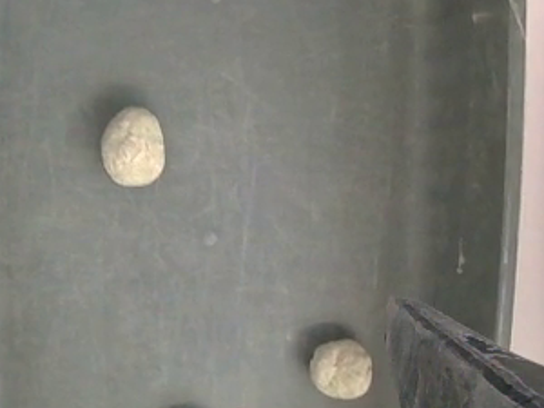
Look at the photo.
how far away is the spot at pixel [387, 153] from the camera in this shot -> 37.6 cm
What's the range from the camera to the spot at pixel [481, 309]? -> 34.2 cm
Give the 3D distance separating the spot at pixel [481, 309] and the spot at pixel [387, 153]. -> 9.1 cm
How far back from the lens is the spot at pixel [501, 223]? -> 33.0 cm
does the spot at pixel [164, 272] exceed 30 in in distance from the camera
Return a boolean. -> false
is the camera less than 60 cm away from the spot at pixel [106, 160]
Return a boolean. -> true
